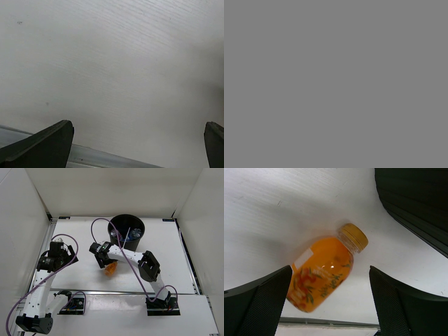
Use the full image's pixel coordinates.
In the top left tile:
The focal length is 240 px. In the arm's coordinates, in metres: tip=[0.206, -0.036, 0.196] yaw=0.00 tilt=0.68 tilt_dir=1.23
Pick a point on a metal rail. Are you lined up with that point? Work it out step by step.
Metal rail: pixel (138, 164)
Spot straight below the gripper: (107, 79)
Error right in the picture ≈ 0.043 m
Error up in the picture ≈ -0.137 m
Picture right, in the arm's axes = (cos(yaw), sin(yaw)) = (cos(0.00), sin(0.00)) = (1.000, 0.000)
Picture up, in the arm's axes = (-sin(yaw), cos(yaw)) = (0.000, 1.000)
Move = error right · picture right + error up · picture up = 0.043 · (1.000, 0.000) + (-0.137) · (0.000, 1.000) = (0.043, -0.137) m
Target = tip + move = (0.206, -0.036) + (0.043, -0.137) = (0.249, -0.173) m
Distance to move = √(0.043² + (-0.137)²) = 0.144 m
Lined up (within 0.02 m)? 0.144 ≥ 0.02, so no
